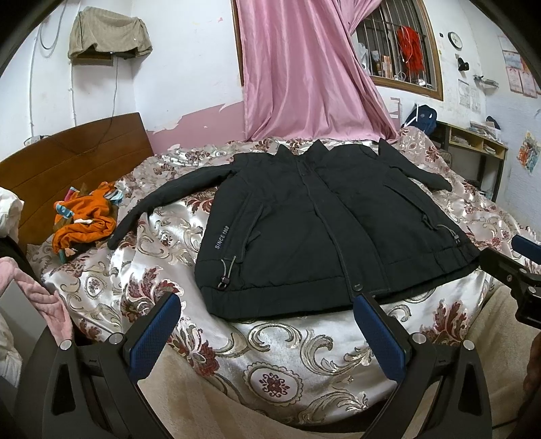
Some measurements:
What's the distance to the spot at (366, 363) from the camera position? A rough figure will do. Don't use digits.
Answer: twenty-two centimetres
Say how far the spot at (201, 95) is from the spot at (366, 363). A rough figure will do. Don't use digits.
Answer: one hundred seventy-three centimetres
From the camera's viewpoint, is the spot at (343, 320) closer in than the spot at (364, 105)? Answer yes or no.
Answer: yes
